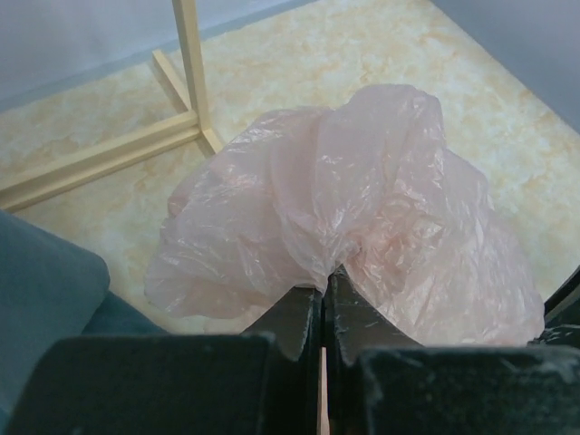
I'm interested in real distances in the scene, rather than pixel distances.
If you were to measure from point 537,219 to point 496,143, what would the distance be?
128 millimetres

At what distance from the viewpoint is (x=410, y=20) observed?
656mm

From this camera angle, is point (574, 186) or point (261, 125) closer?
point (261, 125)

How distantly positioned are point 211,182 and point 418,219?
0.081 meters

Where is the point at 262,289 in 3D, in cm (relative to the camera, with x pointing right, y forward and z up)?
(-0.9, 13.4, -2.4)

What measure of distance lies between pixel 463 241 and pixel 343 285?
2.73 inches

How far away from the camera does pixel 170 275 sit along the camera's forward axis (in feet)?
0.494

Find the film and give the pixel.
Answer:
(361, 181)

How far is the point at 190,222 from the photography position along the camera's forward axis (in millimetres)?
146

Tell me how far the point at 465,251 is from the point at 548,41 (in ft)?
2.126

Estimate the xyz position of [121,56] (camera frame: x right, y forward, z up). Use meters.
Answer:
(-0.233, 0.565, 0.224)

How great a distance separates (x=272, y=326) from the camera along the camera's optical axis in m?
0.085

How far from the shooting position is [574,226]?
500mm

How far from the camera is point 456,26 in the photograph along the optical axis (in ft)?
2.174

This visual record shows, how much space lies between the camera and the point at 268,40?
0.600 m

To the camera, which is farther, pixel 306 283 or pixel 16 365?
pixel 16 365

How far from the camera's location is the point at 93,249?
433 mm

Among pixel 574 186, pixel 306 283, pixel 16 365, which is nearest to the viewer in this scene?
pixel 306 283
